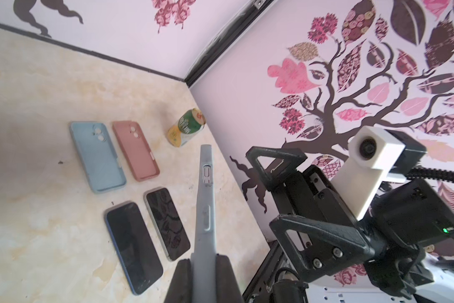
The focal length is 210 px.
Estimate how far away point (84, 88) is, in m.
0.501
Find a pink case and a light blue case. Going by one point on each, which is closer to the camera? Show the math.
Pink case: at (126, 129), depth ≈ 53.2 cm
Light blue case: at (91, 137), depth ≈ 44.8 cm
Compare the depths: 44.8 < 53.2
Closer: light blue case
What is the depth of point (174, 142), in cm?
62.4
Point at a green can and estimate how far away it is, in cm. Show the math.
Pixel: (191, 123)
Opposite edges: (171, 143), (201, 113)
Span in pixels = √((201 - 171)² + (143 - 113)²) = 42 px
True span ≈ 12.2 cm
Depth = focal length · true span / span in pixels = 210 · 12.2 / 42 = 61.0 cm
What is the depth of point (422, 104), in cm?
57.9
